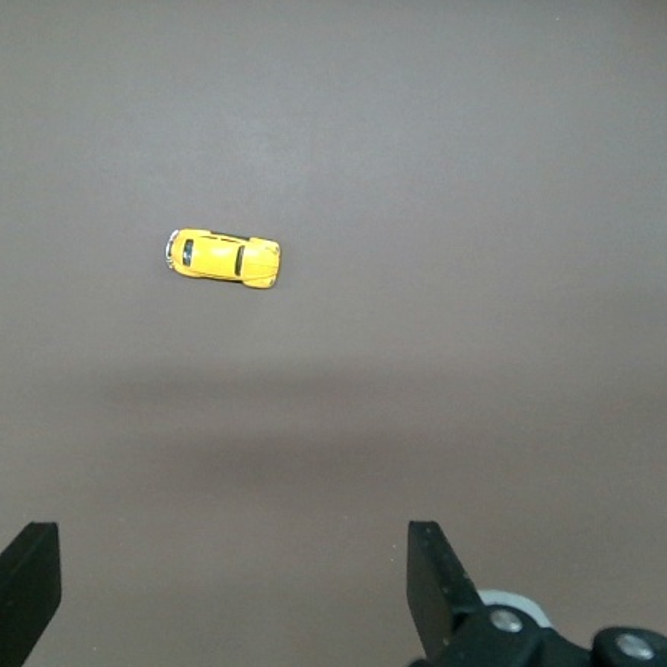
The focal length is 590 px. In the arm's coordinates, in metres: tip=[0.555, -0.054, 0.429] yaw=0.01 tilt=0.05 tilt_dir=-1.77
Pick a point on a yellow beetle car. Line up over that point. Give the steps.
Yellow beetle car: at (201, 255)
Spot straight below the gripper: (267, 310)
Gap right in the image: about -0.060 m
Gap up in the image: about 0.059 m
Image right, in the arm's axes = (cos(yaw), sin(yaw)) = (cos(0.01), sin(0.01)) = (1.000, 0.010)
Image up, in the arm's axes = (-sin(yaw), cos(yaw)) = (-0.010, 1.000)
Move = gap right * image right + gap up * image up = -0.060 * (1.000, 0.010) + 0.059 * (-0.010, 1.000) = (-0.061, 0.058) m
New position = tip + move = (0.555, -0.054) + (-0.061, 0.058) = (0.494, 0.004) m
Length of the move = sqrt((-0.061)^2 + 0.058^2) = 0.084 m
Lined up before moving (within 0.02 m)? 0.084 >= 0.02, so no
